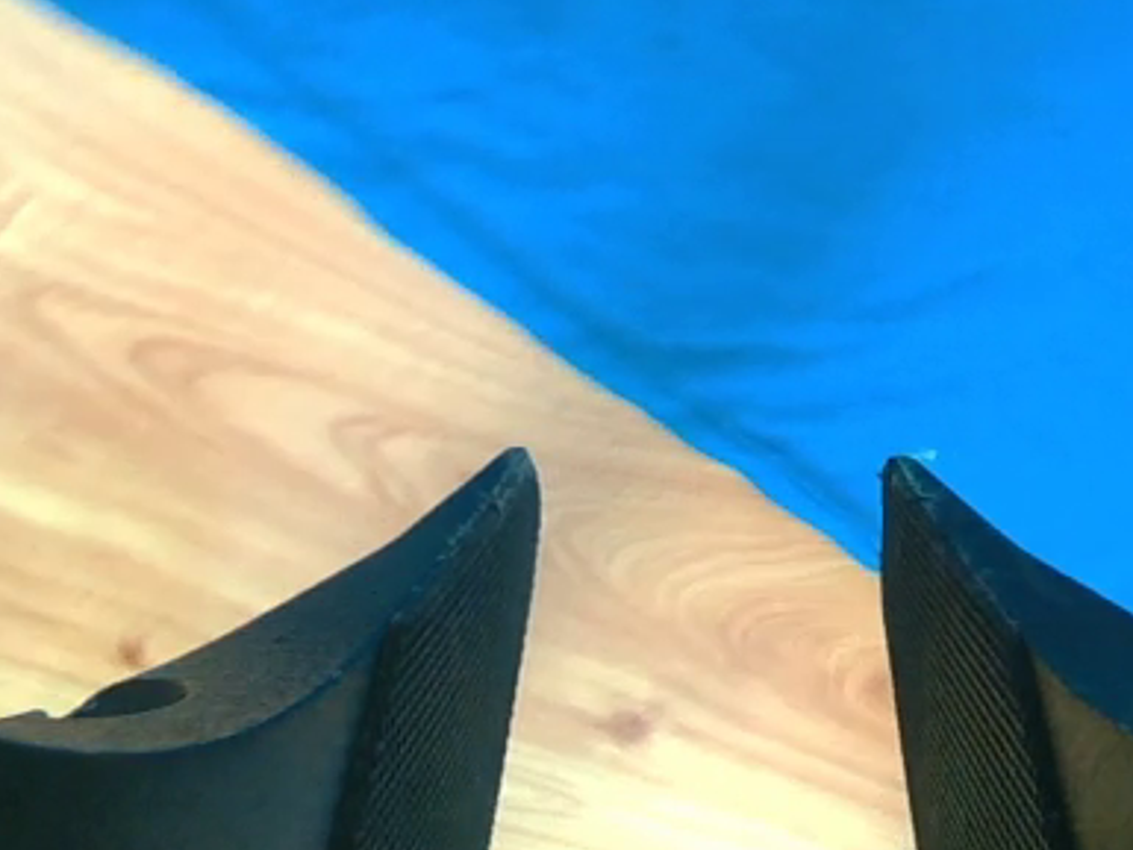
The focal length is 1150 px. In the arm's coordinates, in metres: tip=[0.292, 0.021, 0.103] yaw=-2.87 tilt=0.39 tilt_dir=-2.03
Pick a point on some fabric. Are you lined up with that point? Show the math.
Fabric: pixel (1043, 54)
Spot straight below the gripper: (582, 180)
Error right in the image: about 0.096 m
Error up in the image: about 0.018 m
Image right, in the arm's axes = (cos(yaw), sin(yaw)) = (cos(-2.87), sin(-2.87)) = (-0.963, -0.268)
Image up, in the arm's axes = (-sin(yaw), cos(yaw)) = (0.268, -0.963)
Move = error right * image right + error up * image up = 0.096 * (-0.963, -0.268) + 0.018 * (0.268, -0.963) = (-0.088, -0.043) m
Target = tip + move = (0.292, 0.021) + (-0.088, -0.043) = (0.204, -0.022) m
Distance to move = sqrt((-0.088)^2 + (-0.043)^2) = 0.098 m
Lined up (within 0.02 m)? 0.098 >= 0.02, so no
